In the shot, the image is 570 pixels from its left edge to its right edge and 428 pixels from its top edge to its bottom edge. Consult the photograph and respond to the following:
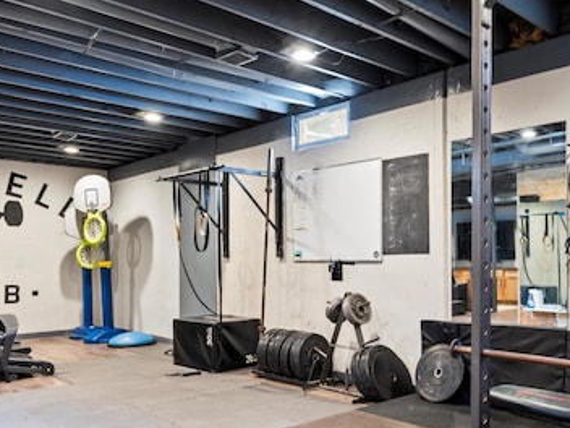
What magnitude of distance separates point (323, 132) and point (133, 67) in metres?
1.99

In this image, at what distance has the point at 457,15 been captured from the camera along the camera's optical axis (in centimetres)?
392

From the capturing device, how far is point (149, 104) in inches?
246

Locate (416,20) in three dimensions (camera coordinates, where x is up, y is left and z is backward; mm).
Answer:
(1373, -955, -3971)

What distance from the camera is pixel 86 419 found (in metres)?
4.38

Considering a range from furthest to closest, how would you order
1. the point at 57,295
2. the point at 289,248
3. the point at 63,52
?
the point at 57,295, the point at 289,248, the point at 63,52

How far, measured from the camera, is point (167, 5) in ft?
13.0

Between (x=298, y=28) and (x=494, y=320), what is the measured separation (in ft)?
9.06

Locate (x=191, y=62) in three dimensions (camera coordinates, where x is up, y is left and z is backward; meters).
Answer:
(1.29, 0.77, -5.00)

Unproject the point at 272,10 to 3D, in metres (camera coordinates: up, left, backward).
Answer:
(1.39, 0.06, -3.98)

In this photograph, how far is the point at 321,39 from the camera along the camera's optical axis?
429 cm

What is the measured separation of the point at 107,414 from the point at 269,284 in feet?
8.37

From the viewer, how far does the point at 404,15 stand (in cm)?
388

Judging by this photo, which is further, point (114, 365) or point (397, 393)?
point (114, 365)

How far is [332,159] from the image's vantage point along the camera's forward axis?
231 inches

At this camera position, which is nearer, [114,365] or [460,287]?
[460,287]

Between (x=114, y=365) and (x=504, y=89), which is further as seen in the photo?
(x=114, y=365)

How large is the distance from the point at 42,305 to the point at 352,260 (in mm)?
6131

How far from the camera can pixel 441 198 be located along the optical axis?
4.75m

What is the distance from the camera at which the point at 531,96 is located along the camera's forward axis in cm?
418

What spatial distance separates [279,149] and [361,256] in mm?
1854

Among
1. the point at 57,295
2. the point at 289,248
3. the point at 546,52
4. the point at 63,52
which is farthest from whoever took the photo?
the point at 57,295

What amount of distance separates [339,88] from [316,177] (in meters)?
1.00
